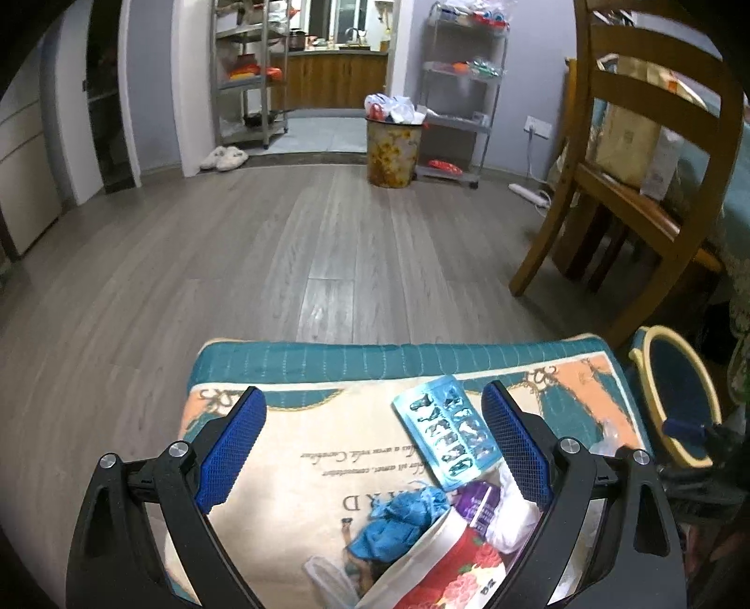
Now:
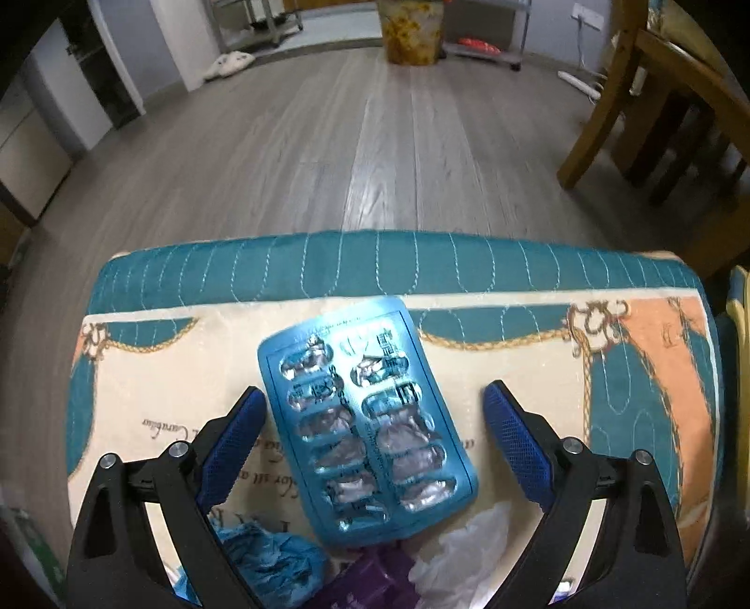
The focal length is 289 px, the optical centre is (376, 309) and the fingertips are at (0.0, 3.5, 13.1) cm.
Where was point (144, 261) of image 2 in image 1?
[279, 351]
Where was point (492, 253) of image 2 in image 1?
[488, 352]
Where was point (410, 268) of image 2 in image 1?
[453, 361]
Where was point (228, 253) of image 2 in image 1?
[356, 353]
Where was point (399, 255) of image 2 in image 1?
[447, 355]
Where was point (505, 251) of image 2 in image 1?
[493, 350]
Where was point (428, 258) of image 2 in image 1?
[461, 357]
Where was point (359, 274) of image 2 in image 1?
[431, 365]
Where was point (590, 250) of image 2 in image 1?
[534, 344]
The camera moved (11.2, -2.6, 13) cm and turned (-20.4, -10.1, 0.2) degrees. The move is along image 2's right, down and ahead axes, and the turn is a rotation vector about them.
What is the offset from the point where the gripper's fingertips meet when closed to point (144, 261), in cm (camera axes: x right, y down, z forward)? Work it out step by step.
Same point in image 1: (279, 351)
Lens distortion: too large to triangulate
Depth ≈ 14.9 cm
Right of the camera ≈ -15.9 cm
Down from the camera ≈ -3.3 cm
Offset = (right, down, depth) - fingertips = (-15.9, -3.3, 14.9) - (0.0, 3.5, 13.1) = (-15.9, -6.8, 1.8) cm
If I closed now, would that point be between the fingertips? no
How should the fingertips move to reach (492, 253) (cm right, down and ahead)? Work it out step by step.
Same point in image 1: (488, 352)
Lens distortion: too large to triangulate
Depth ≈ 13.6 cm
Right of the camera ≈ 5.9 cm
Down from the camera ≈ -2.8 cm
Offset = (right, down, depth) - fingertips = (5.9, -2.8, 13.6) - (0.0, 3.5, 13.1) = (5.9, -6.3, 0.5) cm
If I closed now, would that point be between the fingertips? no
